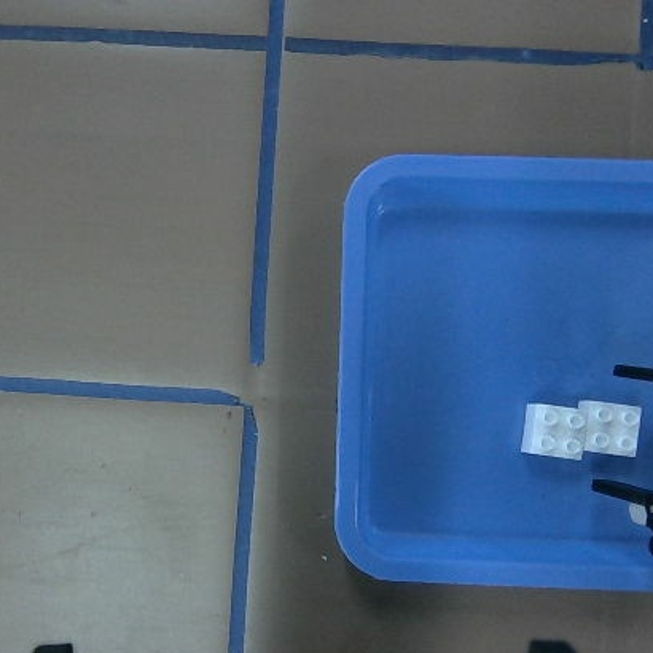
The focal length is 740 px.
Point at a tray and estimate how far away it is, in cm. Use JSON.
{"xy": [451, 320], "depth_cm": 48.9}
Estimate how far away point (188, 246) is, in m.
0.498
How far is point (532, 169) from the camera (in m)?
0.457
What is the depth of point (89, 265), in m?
0.501
